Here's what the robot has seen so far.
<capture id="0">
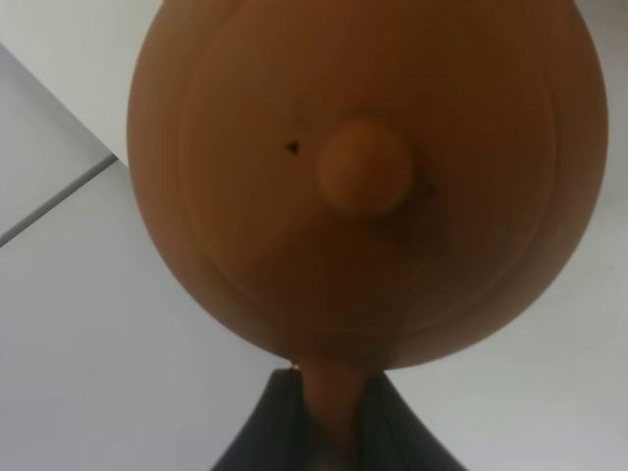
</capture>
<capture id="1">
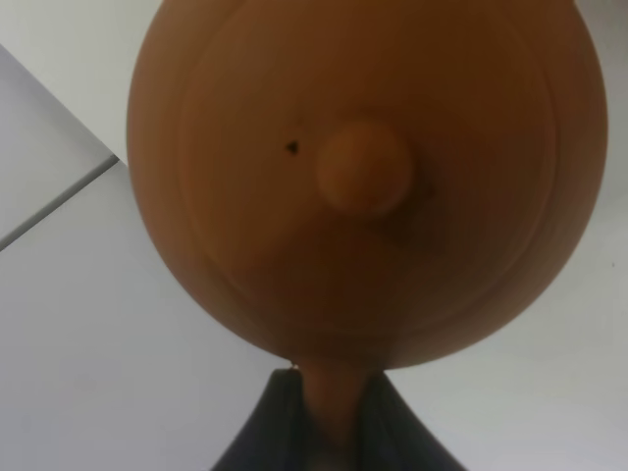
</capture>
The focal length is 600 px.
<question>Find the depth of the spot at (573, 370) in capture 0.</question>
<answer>Roughly 24.4 cm.</answer>
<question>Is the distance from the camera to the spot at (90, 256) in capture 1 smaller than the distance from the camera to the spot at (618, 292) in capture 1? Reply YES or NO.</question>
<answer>NO.</answer>
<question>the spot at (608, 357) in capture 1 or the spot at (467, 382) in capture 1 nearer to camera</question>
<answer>The spot at (608, 357) in capture 1.</answer>
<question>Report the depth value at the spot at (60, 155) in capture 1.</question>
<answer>Roughly 29.4 cm.</answer>
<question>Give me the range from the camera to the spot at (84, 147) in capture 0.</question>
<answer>Roughly 29.8 cm.</answer>
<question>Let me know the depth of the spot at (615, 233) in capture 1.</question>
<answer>Roughly 18.9 cm.</answer>
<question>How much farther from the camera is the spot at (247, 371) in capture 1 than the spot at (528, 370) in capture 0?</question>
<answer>7.4 cm.</answer>
